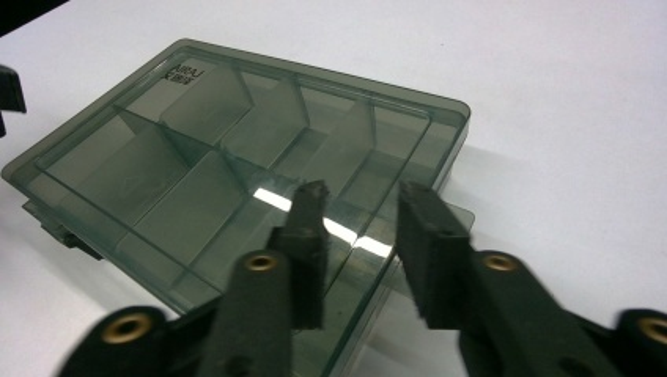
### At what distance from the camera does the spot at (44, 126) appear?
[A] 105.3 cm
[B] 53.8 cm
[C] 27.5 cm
[C] 27.5 cm

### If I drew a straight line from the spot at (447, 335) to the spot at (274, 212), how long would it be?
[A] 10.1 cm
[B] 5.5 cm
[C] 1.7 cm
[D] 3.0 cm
[A] 10.1 cm

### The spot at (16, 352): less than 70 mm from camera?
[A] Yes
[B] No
[B] No

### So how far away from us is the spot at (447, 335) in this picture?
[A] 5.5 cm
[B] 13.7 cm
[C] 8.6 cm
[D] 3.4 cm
[B] 13.7 cm

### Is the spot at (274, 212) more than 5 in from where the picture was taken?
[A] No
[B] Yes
[B] Yes

